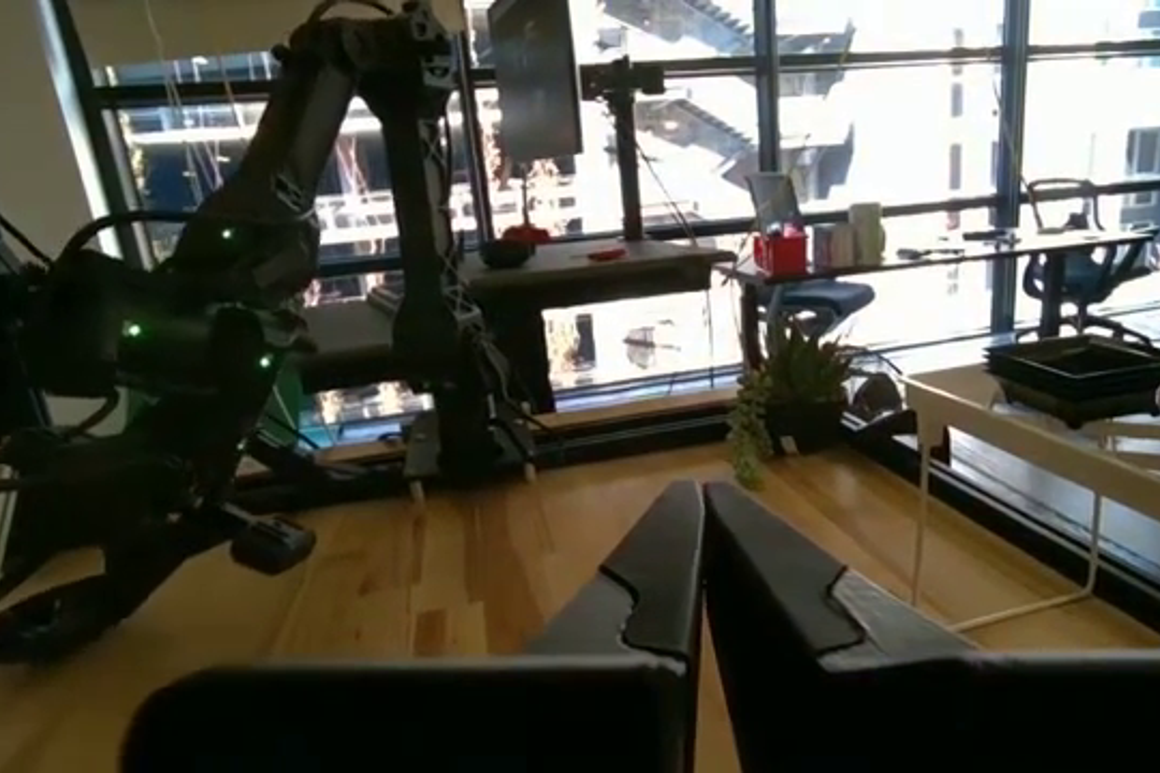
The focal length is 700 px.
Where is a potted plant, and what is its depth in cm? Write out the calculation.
Pixel: (793, 396)
Opposite edges: (740, 394), (841, 432)
Size in pixels = √((841 − 740)² + (432 − 394)²) = 108 px
Actual size ≈ 10.7 cm
Depth = focal length × actual size ÷ size in pixels = 700 × 10.7 ÷ 108 = 69.4 cm
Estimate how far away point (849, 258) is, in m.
2.499
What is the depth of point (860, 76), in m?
3.452
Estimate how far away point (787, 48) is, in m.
3.355
